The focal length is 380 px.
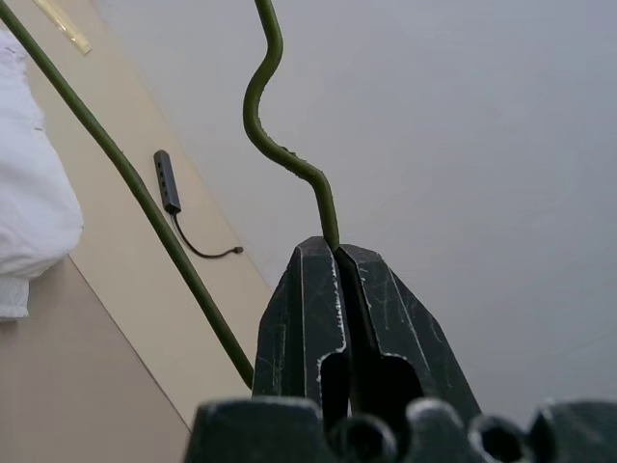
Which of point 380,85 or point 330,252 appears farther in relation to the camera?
point 380,85

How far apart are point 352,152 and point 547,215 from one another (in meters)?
0.297

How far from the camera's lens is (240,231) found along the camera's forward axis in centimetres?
65.4

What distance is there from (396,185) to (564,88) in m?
0.254

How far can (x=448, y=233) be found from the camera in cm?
58.8

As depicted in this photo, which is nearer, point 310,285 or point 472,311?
point 310,285

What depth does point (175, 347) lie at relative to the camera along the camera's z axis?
36.9cm

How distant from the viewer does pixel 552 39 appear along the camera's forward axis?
493mm

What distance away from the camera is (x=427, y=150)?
1.884 feet

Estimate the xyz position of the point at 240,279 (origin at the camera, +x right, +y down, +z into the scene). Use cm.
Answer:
(-9.9, 7.6, 59.7)

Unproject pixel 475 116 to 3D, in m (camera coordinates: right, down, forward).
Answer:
(0.248, -0.165, 0.545)

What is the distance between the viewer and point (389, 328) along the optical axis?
0.206ft

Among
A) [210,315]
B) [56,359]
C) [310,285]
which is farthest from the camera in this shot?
[56,359]

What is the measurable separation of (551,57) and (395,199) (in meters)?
0.277

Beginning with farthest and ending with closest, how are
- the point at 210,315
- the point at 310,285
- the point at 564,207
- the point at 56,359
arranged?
the point at 564,207
the point at 56,359
the point at 210,315
the point at 310,285

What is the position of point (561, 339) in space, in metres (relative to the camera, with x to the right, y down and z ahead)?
(0.392, 0.165, 0.570)

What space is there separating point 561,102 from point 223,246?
52.3 cm

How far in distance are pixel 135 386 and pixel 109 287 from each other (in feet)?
0.298

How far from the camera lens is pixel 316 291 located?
0.225 ft

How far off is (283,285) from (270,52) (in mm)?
49

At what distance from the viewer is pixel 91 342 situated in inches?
11.64

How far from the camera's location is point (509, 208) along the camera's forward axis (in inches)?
21.84

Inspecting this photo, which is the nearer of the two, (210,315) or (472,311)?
(210,315)
